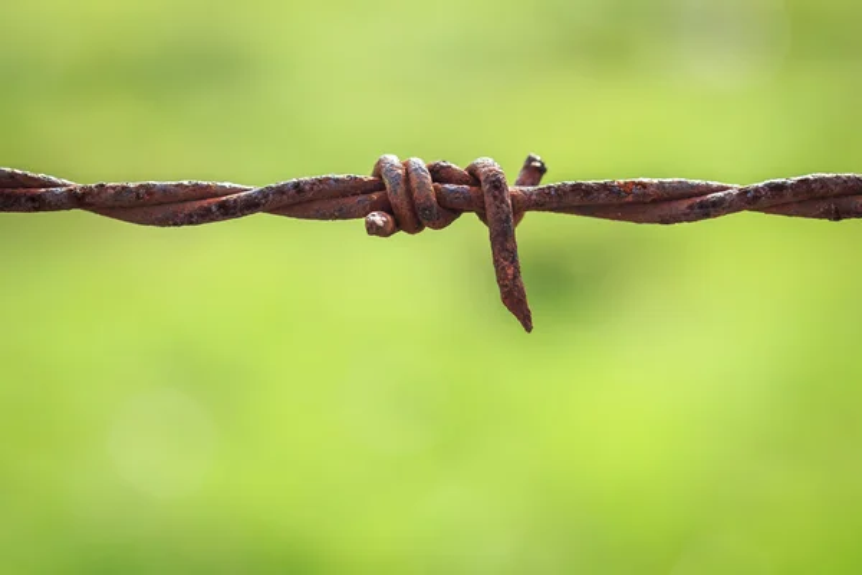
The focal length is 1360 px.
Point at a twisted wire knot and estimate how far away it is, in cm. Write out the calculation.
Position in the image: (437, 217)
Edge pixels: (377, 163), (516, 246)
Size in pixels = √((516 - 377)² + (246 - 163)²) = 162 px
True size ≈ 1.5 cm
Distance from the camera = focal length × true size / size in pixels = 1360 × 1.5 / 162 = 12.6 cm
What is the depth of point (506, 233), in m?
0.123
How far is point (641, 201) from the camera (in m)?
0.131
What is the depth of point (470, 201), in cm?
12.6
